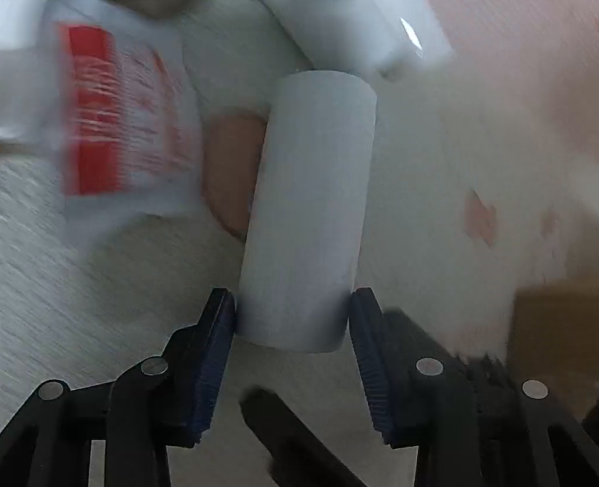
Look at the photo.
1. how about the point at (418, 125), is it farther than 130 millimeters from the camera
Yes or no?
Yes
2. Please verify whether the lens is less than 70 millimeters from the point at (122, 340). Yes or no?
No
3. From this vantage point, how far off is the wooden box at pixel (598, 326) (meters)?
0.218 meters
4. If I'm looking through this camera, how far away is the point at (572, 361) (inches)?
9.3 inches
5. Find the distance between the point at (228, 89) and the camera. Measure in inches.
5.6 inches
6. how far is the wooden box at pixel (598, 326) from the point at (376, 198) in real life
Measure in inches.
8.9 inches
